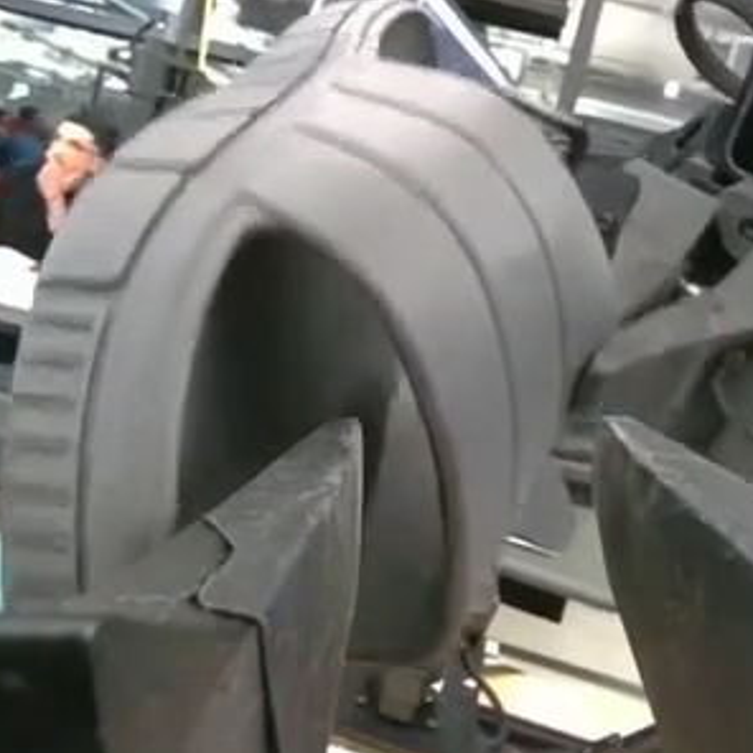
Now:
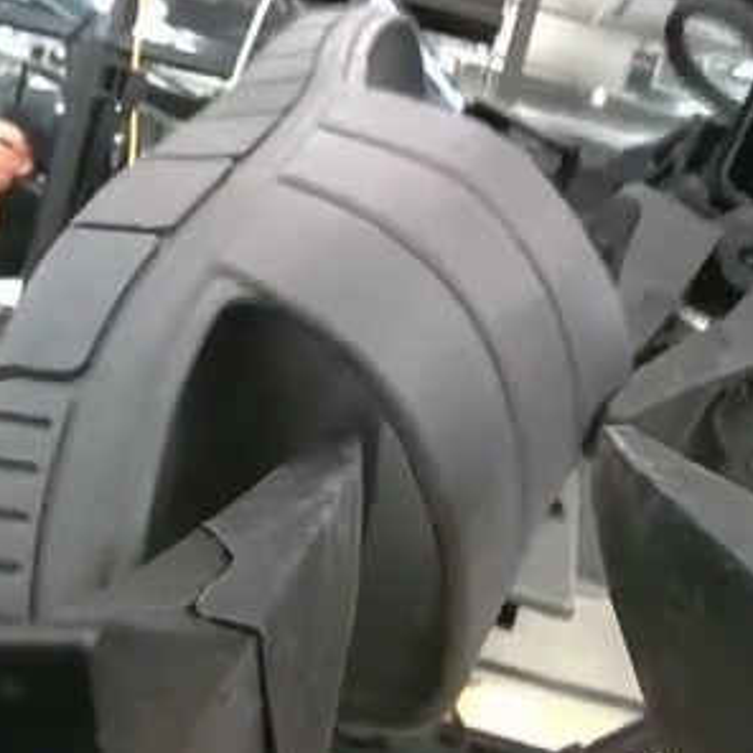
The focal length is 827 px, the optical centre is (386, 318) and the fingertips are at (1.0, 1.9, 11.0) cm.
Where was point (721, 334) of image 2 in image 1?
[714, 300]
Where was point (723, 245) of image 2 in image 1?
[723, 217]
